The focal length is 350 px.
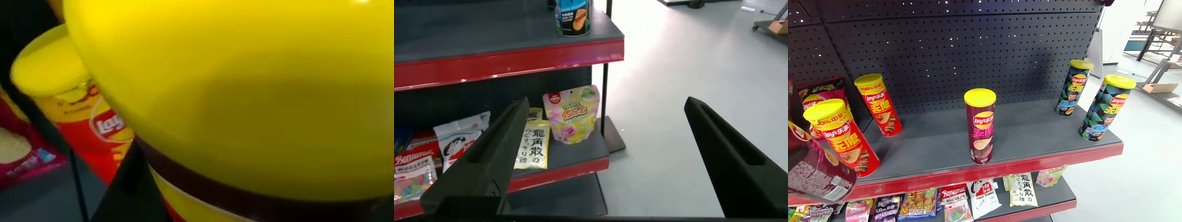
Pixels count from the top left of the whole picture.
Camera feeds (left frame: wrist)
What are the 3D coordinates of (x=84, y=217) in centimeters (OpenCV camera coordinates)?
(-12.3, 11.8, 38.9)

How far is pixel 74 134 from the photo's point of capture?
0.763 ft

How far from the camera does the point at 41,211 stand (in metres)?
0.412

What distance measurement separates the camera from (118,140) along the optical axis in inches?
9.28

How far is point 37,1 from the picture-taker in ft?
1.461

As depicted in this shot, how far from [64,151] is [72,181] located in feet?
0.173

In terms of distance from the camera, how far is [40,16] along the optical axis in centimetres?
45.6

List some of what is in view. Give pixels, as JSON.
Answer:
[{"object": "yellow lid", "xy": [290, 46]}]

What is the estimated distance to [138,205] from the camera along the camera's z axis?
7.8cm

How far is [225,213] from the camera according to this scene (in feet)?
0.202

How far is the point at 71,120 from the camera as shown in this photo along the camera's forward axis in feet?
0.728

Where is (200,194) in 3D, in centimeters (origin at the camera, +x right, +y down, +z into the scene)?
(0.1, 1.4, 5.9)

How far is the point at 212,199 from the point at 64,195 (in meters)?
0.403
